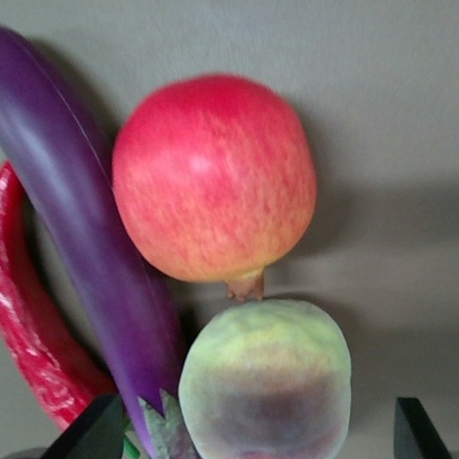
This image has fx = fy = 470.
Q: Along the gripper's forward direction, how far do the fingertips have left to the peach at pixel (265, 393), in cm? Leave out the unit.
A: 0.5
